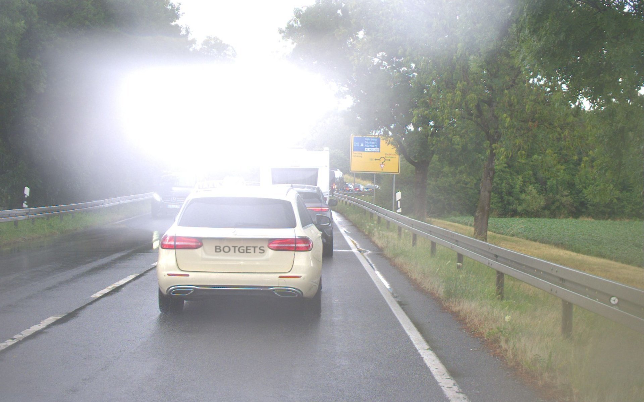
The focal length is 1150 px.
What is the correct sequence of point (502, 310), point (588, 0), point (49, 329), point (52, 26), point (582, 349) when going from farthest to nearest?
point (52, 26), point (588, 0), point (502, 310), point (49, 329), point (582, 349)

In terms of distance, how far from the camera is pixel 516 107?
33.8 meters

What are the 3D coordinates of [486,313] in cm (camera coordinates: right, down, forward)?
(188, 131, 1300)

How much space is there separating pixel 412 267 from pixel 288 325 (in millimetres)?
8568

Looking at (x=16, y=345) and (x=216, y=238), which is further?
(x=216, y=238)

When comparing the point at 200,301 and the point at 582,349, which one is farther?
the point at 200,301

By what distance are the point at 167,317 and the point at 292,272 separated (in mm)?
1376

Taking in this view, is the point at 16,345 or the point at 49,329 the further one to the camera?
the point at 49,329

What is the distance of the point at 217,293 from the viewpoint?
11948mm

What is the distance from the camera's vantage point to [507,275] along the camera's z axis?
1672cm

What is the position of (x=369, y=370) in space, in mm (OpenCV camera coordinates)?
(408, 1417, 9454)

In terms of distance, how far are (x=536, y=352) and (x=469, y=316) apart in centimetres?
331

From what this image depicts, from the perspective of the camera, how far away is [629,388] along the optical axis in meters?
8.40

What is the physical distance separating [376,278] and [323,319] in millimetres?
5973

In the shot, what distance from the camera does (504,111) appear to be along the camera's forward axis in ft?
116

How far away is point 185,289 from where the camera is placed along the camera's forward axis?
11988 millimetres

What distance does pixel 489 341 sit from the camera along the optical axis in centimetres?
1130

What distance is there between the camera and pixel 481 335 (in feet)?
38.2

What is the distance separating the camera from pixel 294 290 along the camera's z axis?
12.0 metres

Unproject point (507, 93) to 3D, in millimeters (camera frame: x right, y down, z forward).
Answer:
(5769, -3164, 35240)

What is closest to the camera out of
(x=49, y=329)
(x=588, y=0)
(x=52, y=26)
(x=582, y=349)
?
(x=582, y=349)

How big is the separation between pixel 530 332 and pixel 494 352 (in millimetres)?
910

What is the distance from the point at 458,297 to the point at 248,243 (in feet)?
12.4
